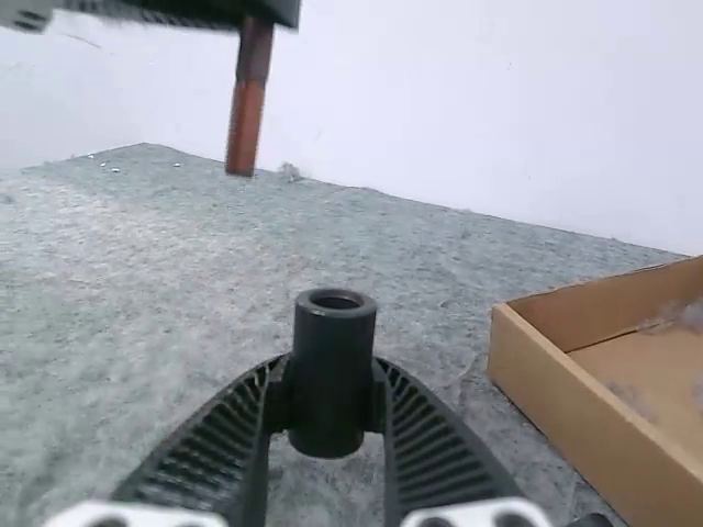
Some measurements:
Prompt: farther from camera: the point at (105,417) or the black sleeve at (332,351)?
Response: The point at (105,417), I'd say.

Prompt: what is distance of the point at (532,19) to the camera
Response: About 0.363 m from the camera.

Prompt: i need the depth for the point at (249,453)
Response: Looks like 0.091 m.

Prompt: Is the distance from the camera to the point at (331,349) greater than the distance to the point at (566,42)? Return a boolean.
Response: False

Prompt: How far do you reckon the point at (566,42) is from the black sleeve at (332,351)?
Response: Roughly 0.343 m in a straight line.

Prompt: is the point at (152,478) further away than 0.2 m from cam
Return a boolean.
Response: False

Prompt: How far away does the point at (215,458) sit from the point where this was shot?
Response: Roughly 0.088 m.

